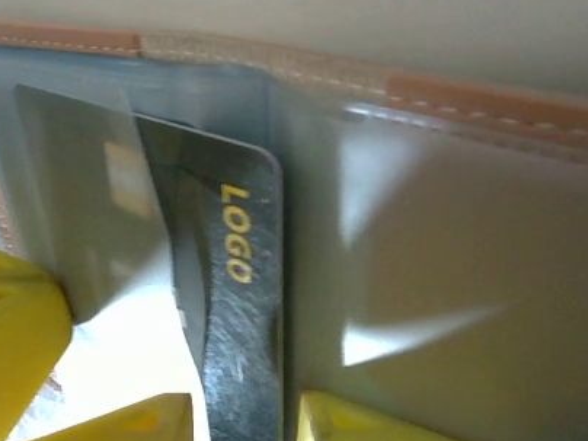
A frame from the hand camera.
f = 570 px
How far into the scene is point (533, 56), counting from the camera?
Around 0.058 metres.
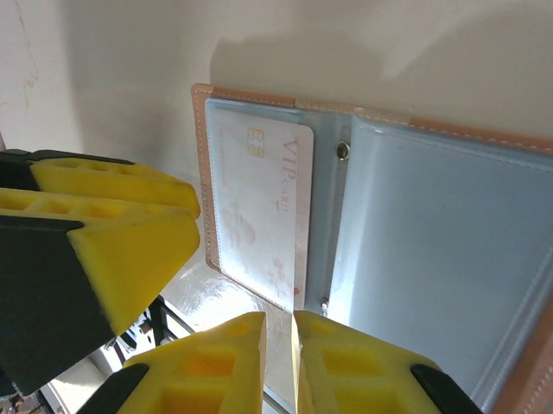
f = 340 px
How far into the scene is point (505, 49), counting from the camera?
Around 0.083 metres.
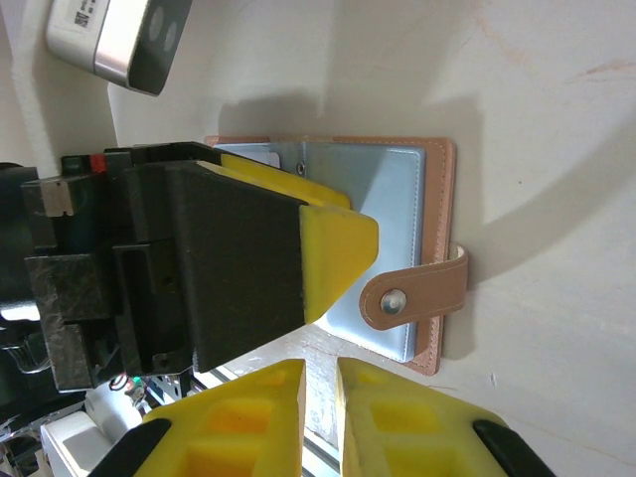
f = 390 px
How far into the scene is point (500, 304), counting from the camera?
Around 0.149 metres.
